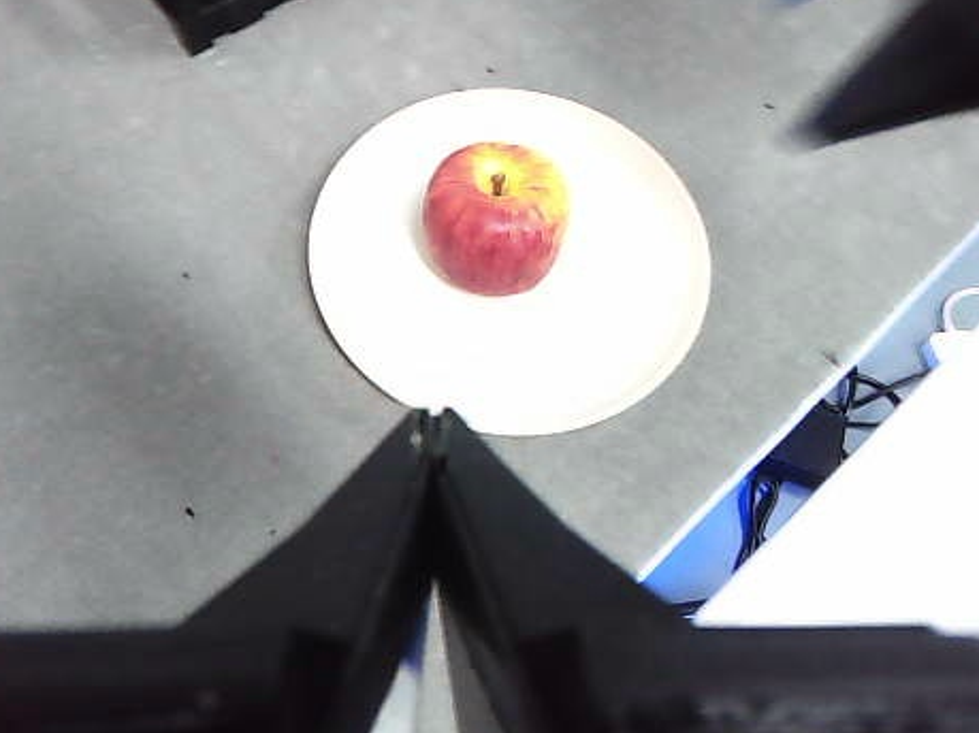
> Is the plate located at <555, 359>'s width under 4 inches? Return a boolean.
False
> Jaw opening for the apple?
2.7 inches.
